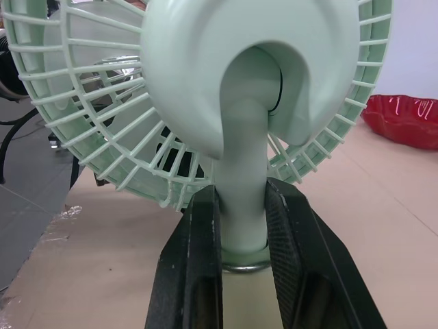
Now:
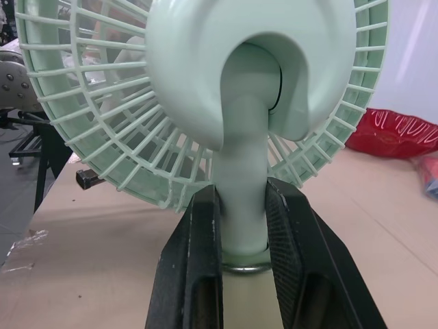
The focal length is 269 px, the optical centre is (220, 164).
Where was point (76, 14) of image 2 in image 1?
moved
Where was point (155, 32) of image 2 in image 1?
moved
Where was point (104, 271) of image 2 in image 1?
[132, 247]
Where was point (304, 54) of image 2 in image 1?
moved
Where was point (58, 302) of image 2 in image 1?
[90, 273]
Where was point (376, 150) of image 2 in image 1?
[416, 143]
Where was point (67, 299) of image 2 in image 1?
[98, 271]
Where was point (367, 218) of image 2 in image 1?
[403, 213]
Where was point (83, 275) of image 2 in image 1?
[112, 249]
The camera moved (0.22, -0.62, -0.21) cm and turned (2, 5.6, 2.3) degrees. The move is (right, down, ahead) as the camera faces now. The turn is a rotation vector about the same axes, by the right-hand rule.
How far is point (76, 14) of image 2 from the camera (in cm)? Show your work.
Same point in image 1: it moved, so can't triangulate
Depth ≈ 8.4 cm
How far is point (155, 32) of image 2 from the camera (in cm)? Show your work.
Same point in image 1: it moved, so can't triangulate
Depth ≈ 5.9 cm
